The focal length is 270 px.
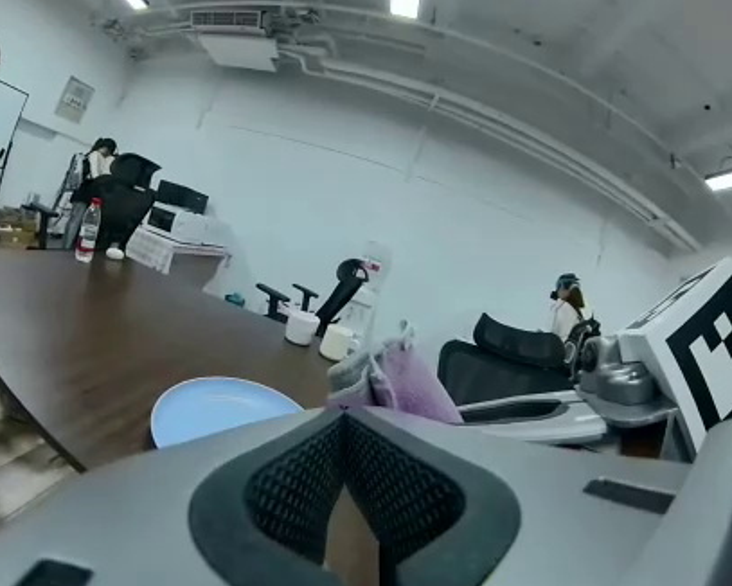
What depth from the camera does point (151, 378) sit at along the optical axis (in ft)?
1.300

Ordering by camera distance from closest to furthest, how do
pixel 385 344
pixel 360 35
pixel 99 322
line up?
1. pixel 385 344
2. pixel 99 322
3. pixel 360 35

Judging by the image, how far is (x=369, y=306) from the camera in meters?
2.782

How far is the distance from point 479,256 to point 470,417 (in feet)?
10.072

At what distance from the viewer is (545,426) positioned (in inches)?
4.18

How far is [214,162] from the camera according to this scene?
2.893 metres

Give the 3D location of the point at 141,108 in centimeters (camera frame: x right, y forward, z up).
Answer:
(-337.3, 281.6, 279.9)

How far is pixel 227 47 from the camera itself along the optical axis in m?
2.211

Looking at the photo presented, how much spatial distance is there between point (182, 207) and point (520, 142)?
3769 millimetres

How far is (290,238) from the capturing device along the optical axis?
2933 millimetres

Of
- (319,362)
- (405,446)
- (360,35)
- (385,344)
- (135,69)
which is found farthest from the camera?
(135,69)

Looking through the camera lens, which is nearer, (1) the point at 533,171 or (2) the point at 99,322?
(2) the point at 99,322

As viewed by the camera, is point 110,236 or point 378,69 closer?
point 110,236

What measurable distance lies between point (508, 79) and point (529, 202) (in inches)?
56.33

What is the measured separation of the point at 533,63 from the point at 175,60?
4.829 m

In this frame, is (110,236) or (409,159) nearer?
(110,236)

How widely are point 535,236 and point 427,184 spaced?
1.431 metres

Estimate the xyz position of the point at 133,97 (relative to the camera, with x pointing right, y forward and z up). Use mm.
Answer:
(-3611, 2802, 3077)

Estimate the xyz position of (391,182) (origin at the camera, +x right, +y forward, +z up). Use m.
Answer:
(0.296, 2.925, 1.241)

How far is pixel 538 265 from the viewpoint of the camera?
2966mm

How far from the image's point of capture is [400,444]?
3.11 inches

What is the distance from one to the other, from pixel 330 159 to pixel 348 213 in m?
0.690

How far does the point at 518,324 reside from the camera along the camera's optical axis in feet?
9.745
